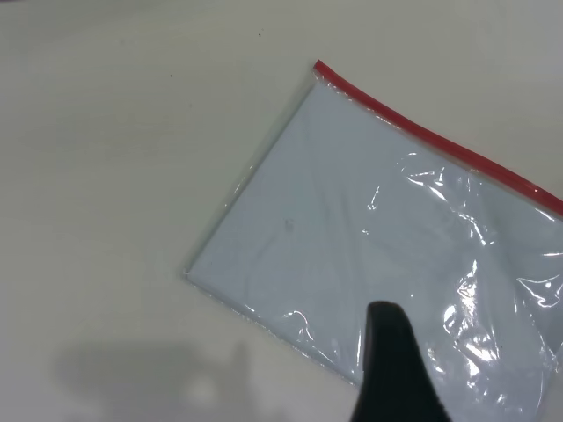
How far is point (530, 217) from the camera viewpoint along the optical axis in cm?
49.9

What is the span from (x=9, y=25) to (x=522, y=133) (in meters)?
0.475

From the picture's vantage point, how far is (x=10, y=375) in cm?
38.5

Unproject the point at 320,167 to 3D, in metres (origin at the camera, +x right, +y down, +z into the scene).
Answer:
(0.029, -0.045, 0.479)

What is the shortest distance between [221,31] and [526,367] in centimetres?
39.7

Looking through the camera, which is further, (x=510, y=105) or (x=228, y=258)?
(x=510, y=105)

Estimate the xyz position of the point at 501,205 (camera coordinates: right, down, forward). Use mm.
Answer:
(197, -11, 499)

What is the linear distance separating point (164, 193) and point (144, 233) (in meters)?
0.037

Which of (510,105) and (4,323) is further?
(510,105)

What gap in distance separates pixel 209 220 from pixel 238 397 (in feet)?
0.466

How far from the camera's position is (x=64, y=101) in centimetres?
44.9

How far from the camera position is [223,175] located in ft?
1.506

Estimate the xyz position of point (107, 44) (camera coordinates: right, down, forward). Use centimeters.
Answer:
(-15.6, -15.0, 47.1)

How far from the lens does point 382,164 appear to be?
491 millimetres

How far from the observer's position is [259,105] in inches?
19.06

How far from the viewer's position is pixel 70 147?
439 millimetres

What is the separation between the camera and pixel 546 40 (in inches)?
22.50

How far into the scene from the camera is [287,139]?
479mm

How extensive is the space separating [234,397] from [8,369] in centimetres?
16.2

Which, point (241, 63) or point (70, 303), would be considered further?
point (241, 63)

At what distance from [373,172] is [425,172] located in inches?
1.98
